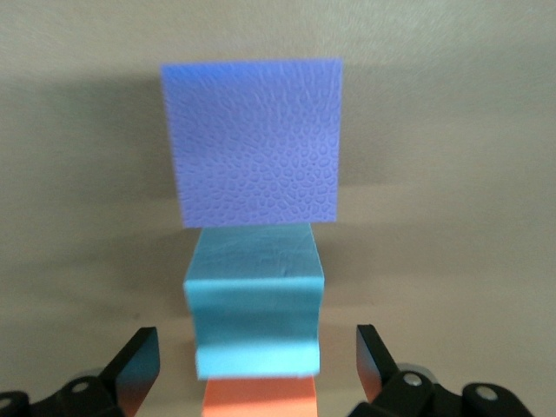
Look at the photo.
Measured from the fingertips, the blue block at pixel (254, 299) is 41 mm away.
